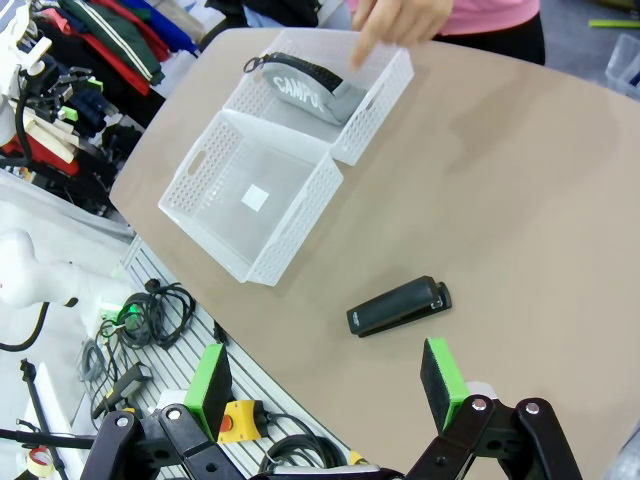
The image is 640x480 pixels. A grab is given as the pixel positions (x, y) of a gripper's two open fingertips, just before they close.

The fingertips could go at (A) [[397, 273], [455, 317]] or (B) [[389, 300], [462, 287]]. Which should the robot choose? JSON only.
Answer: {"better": "A", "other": "finger_hits_object"}

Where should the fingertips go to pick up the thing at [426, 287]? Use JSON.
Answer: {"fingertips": [[387, 288], [405, 330]]}

